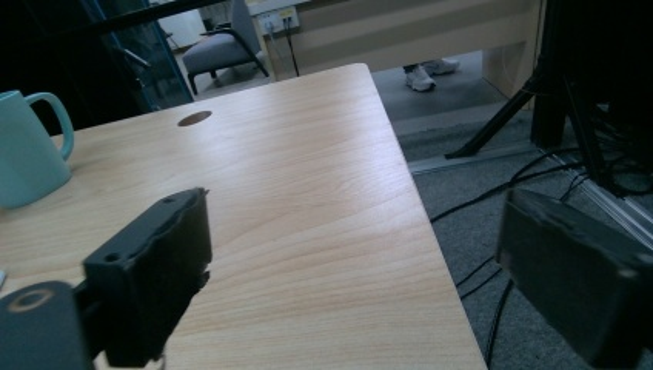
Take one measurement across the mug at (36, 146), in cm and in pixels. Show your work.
True size ≈ 11.9 cm
Opposite edges: (36, 93), (36, 199)
Size in pixels = 199 − 93 = 106 px
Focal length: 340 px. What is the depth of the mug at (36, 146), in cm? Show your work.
Depth = focal length × true size / size in pixels = 340 × 11.9 / 106 = 38.2 cm
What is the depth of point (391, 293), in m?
0.159
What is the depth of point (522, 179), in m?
1.180
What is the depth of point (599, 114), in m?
1.120
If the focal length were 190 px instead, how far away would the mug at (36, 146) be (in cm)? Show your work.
Depth = focal length × true size / size in pixels = 190 × 11.9 / 106 = 21.3 cm
